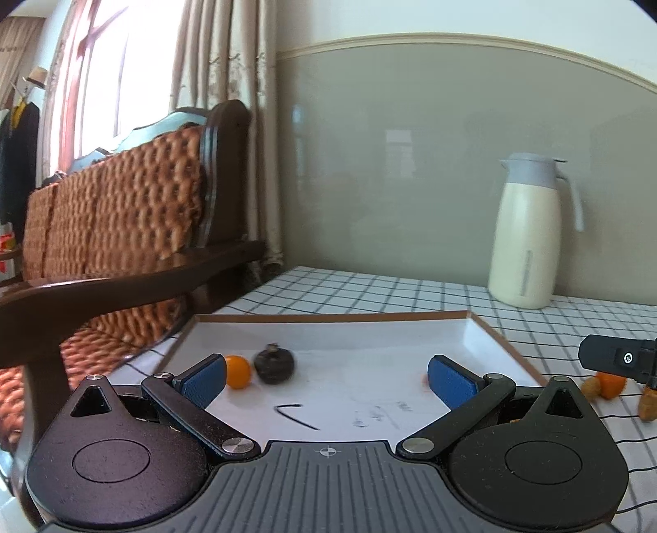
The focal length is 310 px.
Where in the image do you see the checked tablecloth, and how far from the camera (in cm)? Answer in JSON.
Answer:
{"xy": [369, 289], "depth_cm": 57.2}

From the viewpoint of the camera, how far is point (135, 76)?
923mm

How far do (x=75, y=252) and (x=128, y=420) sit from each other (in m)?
1.083

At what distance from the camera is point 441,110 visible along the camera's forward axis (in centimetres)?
54.6

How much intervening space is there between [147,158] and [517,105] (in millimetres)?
871

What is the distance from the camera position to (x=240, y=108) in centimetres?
60.7

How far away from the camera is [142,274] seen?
0.389 metres

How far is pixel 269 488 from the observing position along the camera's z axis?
47mm

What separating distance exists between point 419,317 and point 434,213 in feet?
1.130

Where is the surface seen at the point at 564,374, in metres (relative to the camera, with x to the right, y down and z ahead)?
(0.280, 0.108, 0.274)

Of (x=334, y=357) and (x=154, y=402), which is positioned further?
(x=334, y=357)

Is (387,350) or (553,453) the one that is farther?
(387,350)

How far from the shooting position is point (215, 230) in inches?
23.80

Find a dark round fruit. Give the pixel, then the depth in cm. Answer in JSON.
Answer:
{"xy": [274, 362], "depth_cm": 28.5}

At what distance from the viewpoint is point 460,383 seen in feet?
0.346

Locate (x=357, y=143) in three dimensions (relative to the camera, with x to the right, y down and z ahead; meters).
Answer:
(0.063, -0.311, 0.632)

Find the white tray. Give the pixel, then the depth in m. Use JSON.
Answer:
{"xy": [488, 332], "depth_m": 0.308}

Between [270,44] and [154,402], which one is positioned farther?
[270,44]

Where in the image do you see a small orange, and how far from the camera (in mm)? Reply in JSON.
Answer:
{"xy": [238, 371], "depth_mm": 269}

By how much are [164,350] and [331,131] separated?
1.868ft

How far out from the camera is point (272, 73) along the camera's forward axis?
1.995 feet
